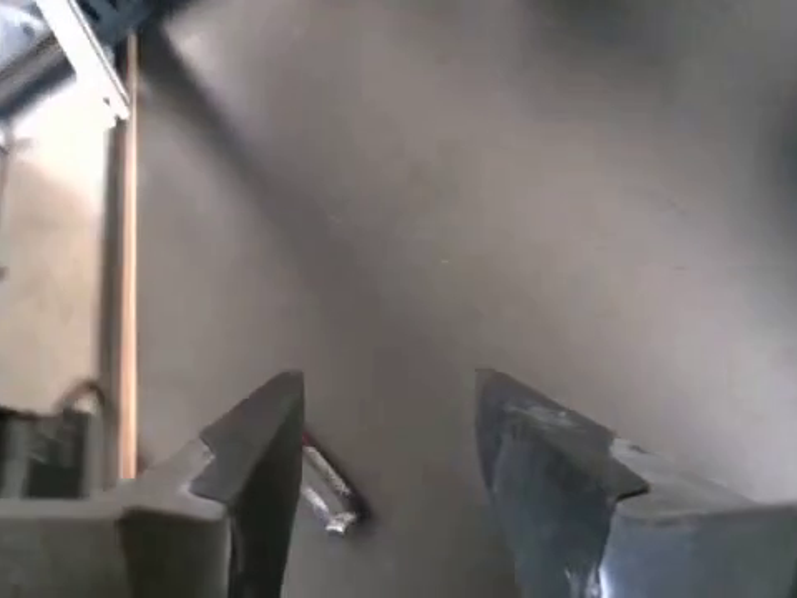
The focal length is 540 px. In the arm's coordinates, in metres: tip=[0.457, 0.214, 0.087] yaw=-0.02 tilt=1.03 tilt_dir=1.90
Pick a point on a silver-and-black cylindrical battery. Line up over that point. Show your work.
Silver-and-black cylindrical battery: pixel (331, 497)
Where the gripper would land: (499, 487)
Error right in the image ≈ -0.058 m
Error up in the image ≈ 0.002 m
Image right, in the arm's axes = (cos(yaw), sin(yaw)) = (cos(-0.02), sin(-0.02)) = (1.000, -0.020)
Image up, in the arm's axes = (-sin(yaw), cos(yaw)) = (0.020, 1.000)
Move = error right × image right + error up × image up = -0.058 × (1.000, -0.020) + 0.002 × (0.020, 1.000) = (-0.058, 0.003) m
New position = tip + move = (0.457, 0.214) + (-0.058, 0.003) = (0.399, 0.217) m
Length of the move = √((-0.058)² + 0.003²) = 0.058 m
Already lined up (within 0.02 m)? 0.058 ≥ 0.02, so no
